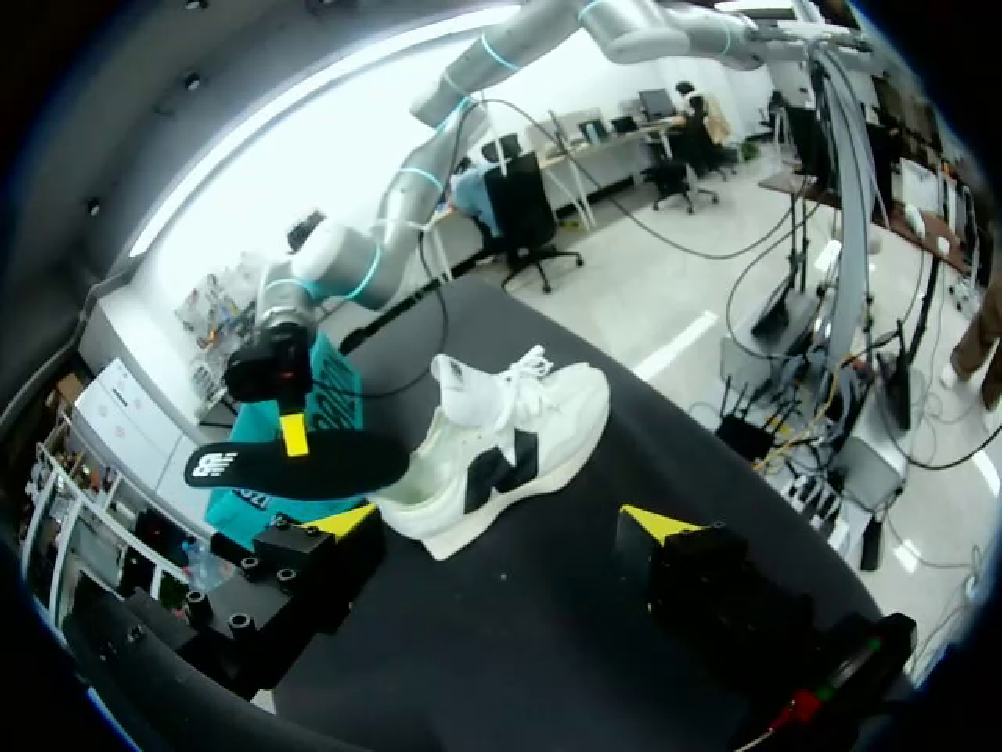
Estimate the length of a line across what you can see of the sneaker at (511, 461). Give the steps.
Physical size ~ 15.3 cm
Edges: (431, 424), (563, 486)
Size in the image = sqrt((563 - 431)**2 + (486 - 424)**2) = 146 px
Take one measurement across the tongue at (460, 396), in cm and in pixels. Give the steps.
Physical size ~ 5.5 cm
Edges: (450, 421), (474, 368)
Size in the image = sqrt((474 - 450)**2 + (421 - 368)**2) = 58 px
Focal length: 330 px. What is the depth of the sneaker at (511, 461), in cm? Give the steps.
Distance = focal length * physical size / size in the image = 330 * 15.3 / 146 = 34.6 cm
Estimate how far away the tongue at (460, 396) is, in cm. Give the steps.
Distance = focal length * physical size / size in the image = 330 * 5.5 / 58 = 31.3 cm
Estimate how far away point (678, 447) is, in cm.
30.6
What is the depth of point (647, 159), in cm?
307.5
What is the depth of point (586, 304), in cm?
196.8
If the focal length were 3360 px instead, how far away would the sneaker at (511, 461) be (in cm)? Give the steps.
Distance = focal length * physical size / size in the image = 3360 * 15.3 / 146 = 352.1 cm
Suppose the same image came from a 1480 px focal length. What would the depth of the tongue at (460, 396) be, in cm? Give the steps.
Distance = focal length * physical size / size in the image = 1480 * 5.5 / 58 = 140.3 cm
